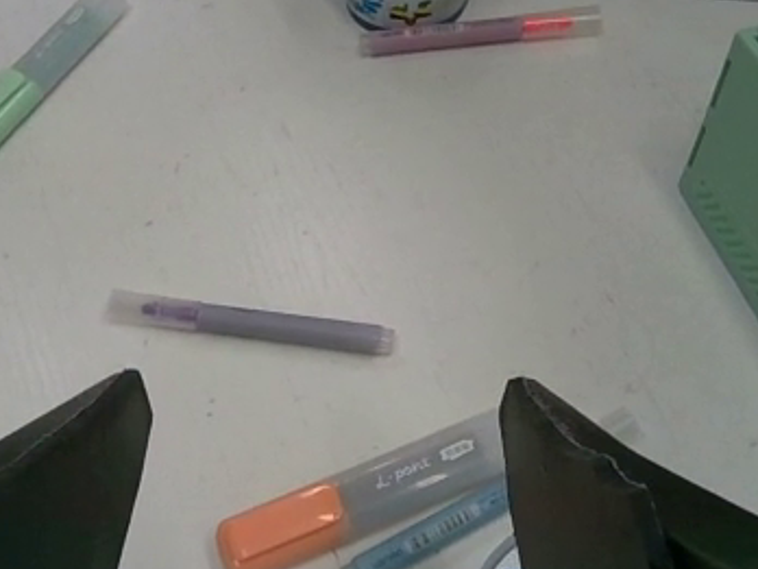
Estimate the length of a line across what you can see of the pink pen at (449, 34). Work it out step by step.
Real size ≈ 12.0 cm
Endpoints: (359, 43), (600, 20)
Apparent size = √((600 − 359)² + (43 − 20)²) = 242 px
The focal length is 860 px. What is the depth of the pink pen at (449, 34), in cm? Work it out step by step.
Distance from the camera = focal length × real size ÷ apparent size = 860 × 12.0 ÷ 242 = 42.6 cm
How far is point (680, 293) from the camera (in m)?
0.35
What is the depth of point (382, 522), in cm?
30.2
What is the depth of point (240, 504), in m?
0.32
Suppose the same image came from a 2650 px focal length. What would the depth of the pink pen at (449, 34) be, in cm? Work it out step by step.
Distance from the camera = focal length × real size ÷ apparent size = 2650 × 12.0 ÷ 242 = 131.4 cm
